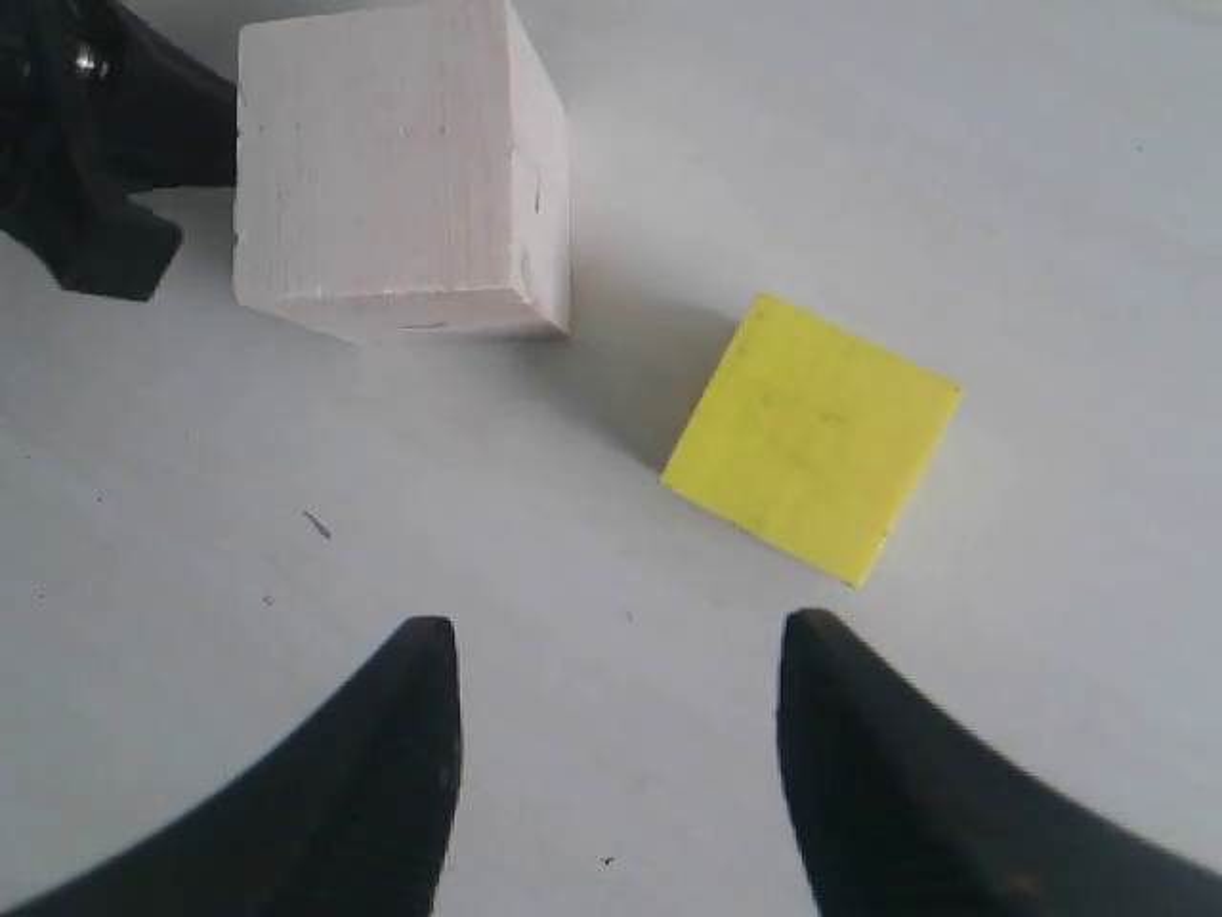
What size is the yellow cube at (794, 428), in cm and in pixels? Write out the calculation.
Actual span ≈ 5.9 cm
Edges: (709, 384), (911, 488)
Span in the image = √((911 - 709)² + (488 - 384)²) = 227 px
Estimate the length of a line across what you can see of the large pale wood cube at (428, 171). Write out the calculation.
Actual span ≈ 10.5 cm
Edges: (239, 174), (567, 169)
Span in the image = √((567 - 239)² + (174 - 169)²) = 328 px
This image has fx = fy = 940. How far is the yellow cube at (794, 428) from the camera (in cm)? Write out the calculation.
Distance from the camera = focal length · actual span / span in the image = 940 · 5.9 / 227 = 24.4 cm
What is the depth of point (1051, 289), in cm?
30.1
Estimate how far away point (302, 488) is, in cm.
34.2
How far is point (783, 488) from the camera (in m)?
0.252
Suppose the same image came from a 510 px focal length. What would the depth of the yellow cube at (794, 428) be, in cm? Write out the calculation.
Distance from the camera = focal length · actual span / span in the image = 510 · 5.9 / 227 = 13.3 cm
